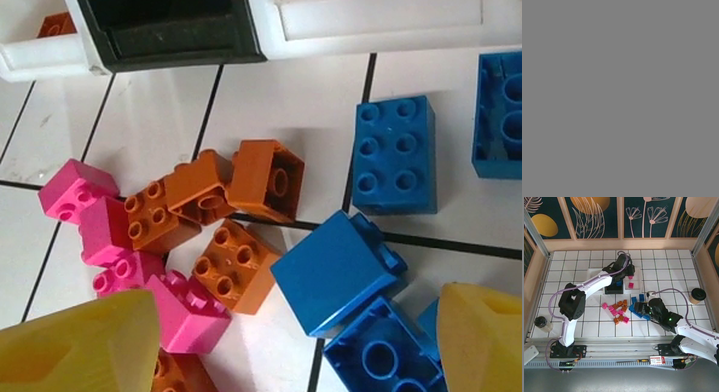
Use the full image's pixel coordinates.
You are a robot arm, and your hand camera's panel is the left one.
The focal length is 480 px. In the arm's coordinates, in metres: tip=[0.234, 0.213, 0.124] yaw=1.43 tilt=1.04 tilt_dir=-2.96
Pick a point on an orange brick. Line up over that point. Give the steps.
Orange brick: at (53, 23)
Spot straight below the gripper: (417, 346)
Gap right in the image ≈ -0.253 m
Gap up in the image ≈ 0.247 m
Image right, in the arm's axes = (cos(yaw), sin(yaw)) = (cos(1.43), sin(1.43)) = (0.140, 0.990)
Image up, in the arm's axes = (-sin(yaw), cos(yaw)) = (-0.990, 0.140)
Move = gap right * image right + gap up * image up = -0.253 * (0.140, 0.990) + 0.247 * (-0.990, 0.140) = (-0.280, -0.216) m
New position = tip + move = (0.234, 0.213) + (-0.280, -0.216) = (-0.046, -0.003) m
Length of the move = sqrt((-0.280)^2 + (-0.216)^2) = 0.354 m
Lined up before moving (within 0.02 m)? 0.354 >= 0.02, so no
